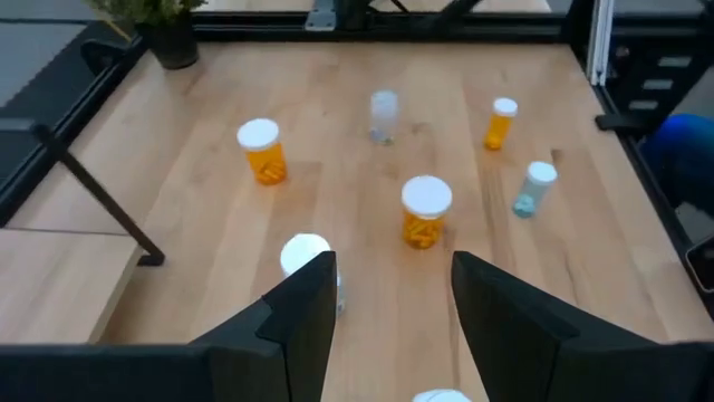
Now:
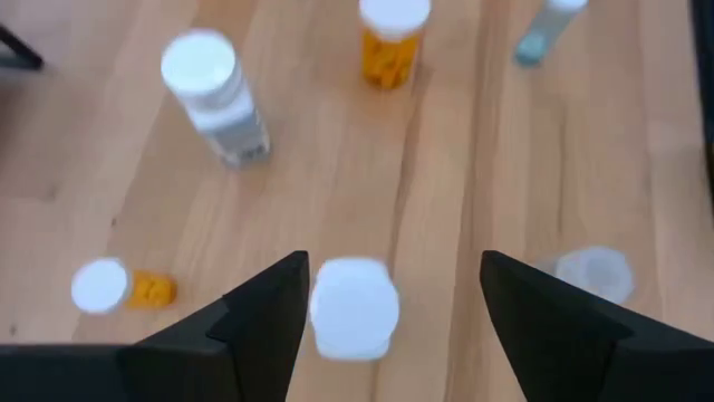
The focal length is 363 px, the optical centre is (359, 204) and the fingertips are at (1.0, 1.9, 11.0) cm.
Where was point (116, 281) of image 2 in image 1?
out of view
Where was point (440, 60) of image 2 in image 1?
[459, 222]
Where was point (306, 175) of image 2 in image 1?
[374, 323]
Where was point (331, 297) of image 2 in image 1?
out of view
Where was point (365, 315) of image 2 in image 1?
out of view
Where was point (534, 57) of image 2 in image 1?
[529, 211]
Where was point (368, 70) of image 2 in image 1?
[408, 237]
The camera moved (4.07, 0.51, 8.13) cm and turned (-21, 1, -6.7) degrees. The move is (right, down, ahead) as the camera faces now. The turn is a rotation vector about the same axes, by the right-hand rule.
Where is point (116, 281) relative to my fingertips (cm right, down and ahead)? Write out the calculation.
In image 1: out of view, so can't triangulate
Depth by eye ≈ 17.7 cm
Right of the camera ≈ -12.0 cm
Down from the camera ≈ 3.8 cm
From the fingertips = (right, down, depth) − fingertips = (-12.0, 3.8, 17.7) − (1.0, 1.9, 11.0) = (-13.0, 1.9, 6.7) cm
Is that point where the fingertips would close? no
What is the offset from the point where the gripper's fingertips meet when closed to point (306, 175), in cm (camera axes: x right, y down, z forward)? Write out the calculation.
In image 1: (374, 323)
Lens distortion: small
Without the rotation = (374, 323) rotated by (21, -1, 6.7) degrees = (361, 187)
Shift in x = 361 − 306 = 55 px
Pixels from centre = 361 − 359 = 2 px
Depth = (focal length × move right − pixels from centre × move ahead) / shift = (363 × 4.07 − 2 × 8.13) / 55 = (1477.41 − 16.26) / 55 = 1461.15 / 55 = 26.6 cm
Right of the camera = (x − centre x) × depth / focal length = (306 − 359) × 26.6 / 363 = -3.9 cm
Down from the camera = (y − centre y) × depth / focal length = (175 − 204) × 26.6 / 363 = -2.1 cm
From the fingertips = (right, down, depth) − fingertips = (-3.9, -2.1, 26.6) − (1.0, 1.9, 11.0) = (-4.9, -4.0, 15.6) cm
Is that point where the fingertips would close? no
